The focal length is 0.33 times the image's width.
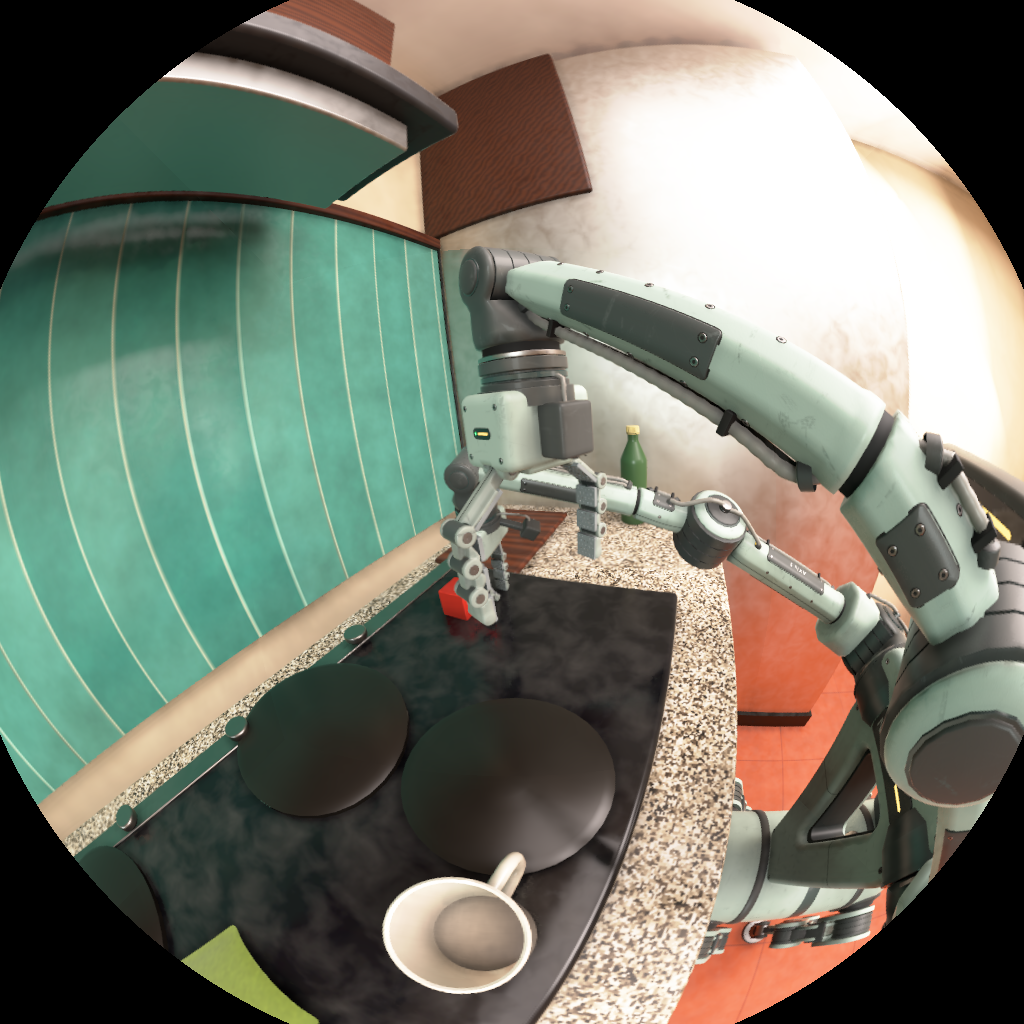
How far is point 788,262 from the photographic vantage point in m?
0.482

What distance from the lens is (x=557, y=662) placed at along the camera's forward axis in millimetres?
429

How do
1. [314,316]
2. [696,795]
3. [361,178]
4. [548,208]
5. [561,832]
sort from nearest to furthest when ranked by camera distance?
[561,832]
[696,795]
[361,178]
[314,316]
[548,208]

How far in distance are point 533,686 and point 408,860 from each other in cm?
26.5

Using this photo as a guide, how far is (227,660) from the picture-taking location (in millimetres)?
472

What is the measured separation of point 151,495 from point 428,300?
0.909 m

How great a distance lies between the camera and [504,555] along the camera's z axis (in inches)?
22.82

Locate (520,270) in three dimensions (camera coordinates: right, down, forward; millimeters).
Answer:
(5, -146, 167)

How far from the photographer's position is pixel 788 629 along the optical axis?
2.675 feet

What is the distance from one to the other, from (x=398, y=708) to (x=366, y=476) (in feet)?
1.881

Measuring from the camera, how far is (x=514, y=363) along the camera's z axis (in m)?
0.195

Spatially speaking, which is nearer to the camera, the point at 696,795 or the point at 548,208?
the point at 696,795

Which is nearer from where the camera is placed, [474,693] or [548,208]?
[474,693]

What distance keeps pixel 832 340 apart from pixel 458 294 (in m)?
1.123

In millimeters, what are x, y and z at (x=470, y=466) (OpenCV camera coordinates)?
(-53, -58, 425)

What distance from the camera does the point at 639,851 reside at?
0.179 meters

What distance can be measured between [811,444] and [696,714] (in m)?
0.385

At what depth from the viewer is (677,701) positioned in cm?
34.3

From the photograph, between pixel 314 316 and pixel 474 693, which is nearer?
pixel 474 693

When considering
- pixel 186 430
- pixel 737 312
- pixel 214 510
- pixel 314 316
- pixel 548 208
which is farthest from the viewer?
pixel 548 208

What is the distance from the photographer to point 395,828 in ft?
0.689

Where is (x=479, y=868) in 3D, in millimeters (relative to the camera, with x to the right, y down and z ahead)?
(-28, 302, 168)

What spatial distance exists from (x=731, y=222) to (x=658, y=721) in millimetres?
1094
